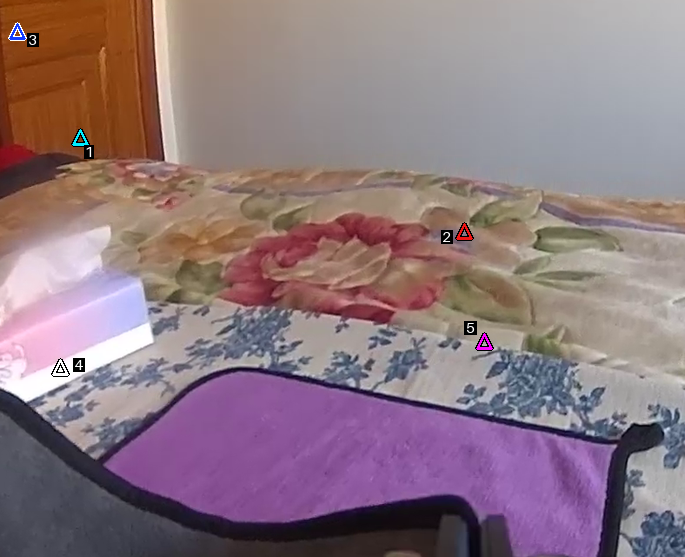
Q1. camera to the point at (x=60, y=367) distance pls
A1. 46.3 cm.

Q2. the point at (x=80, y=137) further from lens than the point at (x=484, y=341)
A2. Yes.

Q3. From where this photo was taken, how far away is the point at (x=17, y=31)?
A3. 151.6 cm.

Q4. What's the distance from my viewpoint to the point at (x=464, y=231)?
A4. 75.4 cm.

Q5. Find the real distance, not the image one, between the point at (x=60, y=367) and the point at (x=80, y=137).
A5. 153.9 cm.

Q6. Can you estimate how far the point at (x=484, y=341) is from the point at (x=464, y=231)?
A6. 29.4 cm.

